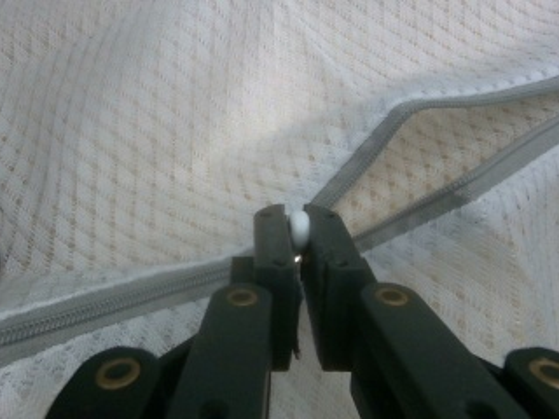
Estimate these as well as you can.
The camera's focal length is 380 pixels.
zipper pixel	(476,182)
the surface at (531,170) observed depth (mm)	130
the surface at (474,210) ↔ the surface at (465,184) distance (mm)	9
